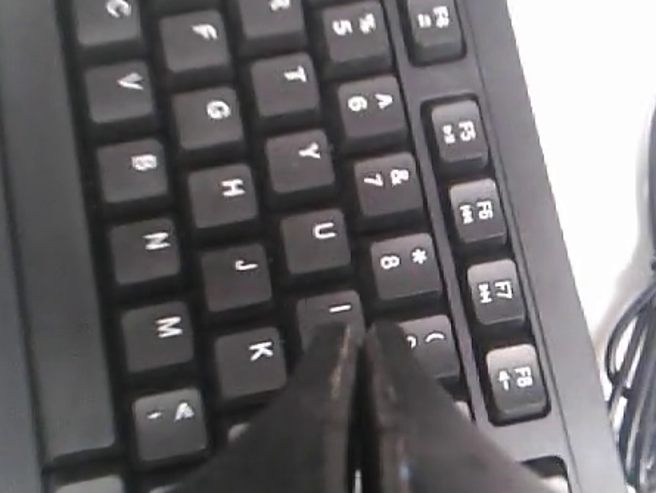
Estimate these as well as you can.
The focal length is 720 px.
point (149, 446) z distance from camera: 6 in
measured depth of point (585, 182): 8 in
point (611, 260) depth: 8 in
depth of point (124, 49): 7 in
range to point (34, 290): 7 in
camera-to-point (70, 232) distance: 7 in
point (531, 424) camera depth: 6 in
